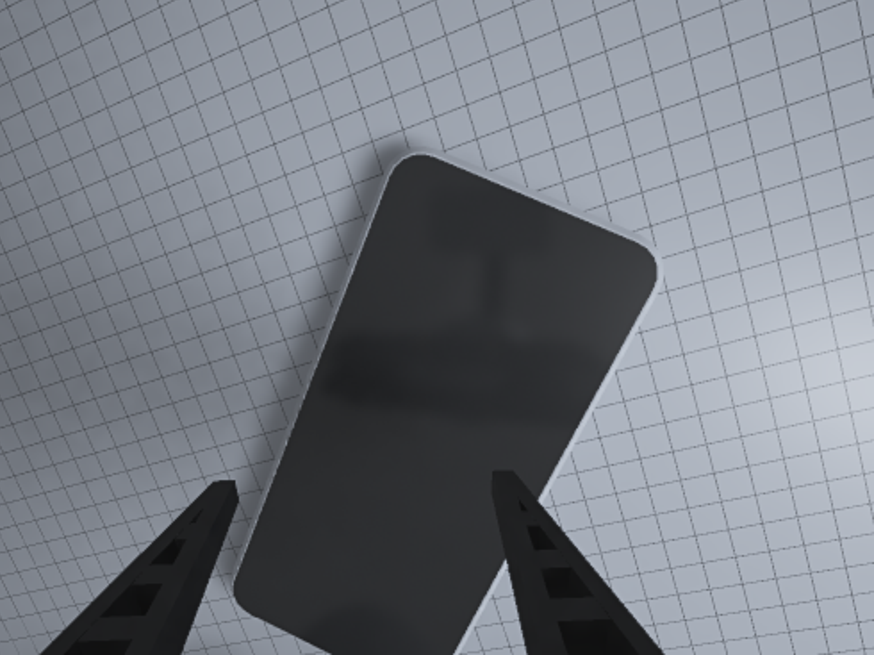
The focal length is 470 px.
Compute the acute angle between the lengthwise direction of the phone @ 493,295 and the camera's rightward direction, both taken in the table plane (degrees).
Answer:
Roughly 67°
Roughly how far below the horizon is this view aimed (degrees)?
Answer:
Roughly 76°
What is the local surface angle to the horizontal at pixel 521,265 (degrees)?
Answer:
Roughly 0°
